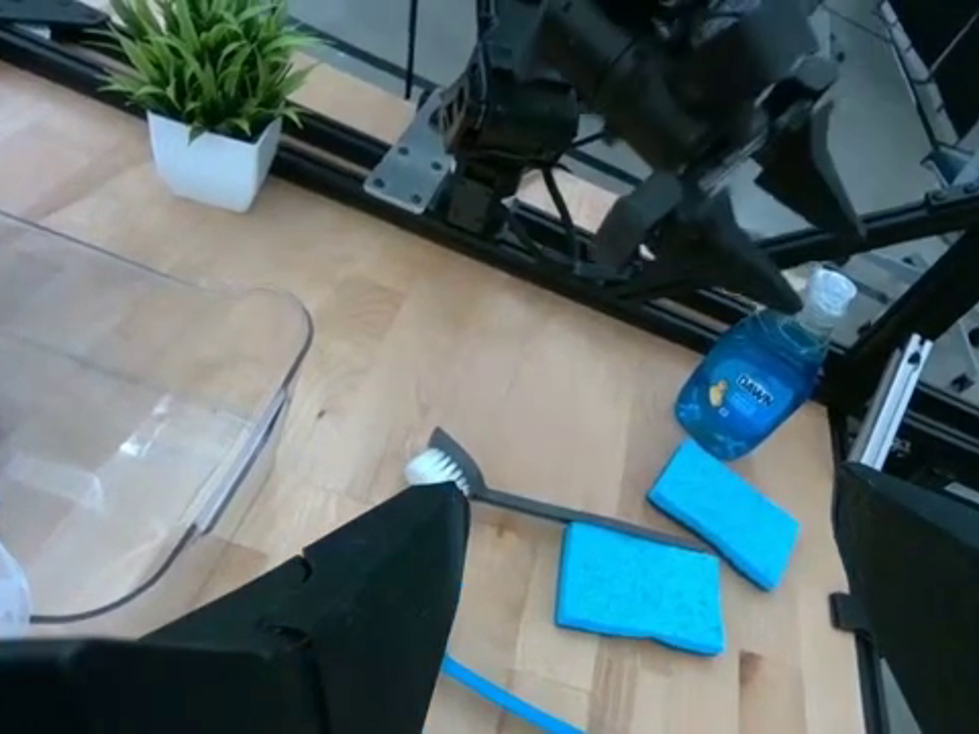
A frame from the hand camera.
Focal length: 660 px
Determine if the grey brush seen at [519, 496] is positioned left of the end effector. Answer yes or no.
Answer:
yes
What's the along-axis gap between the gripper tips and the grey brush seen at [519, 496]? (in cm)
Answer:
25.5
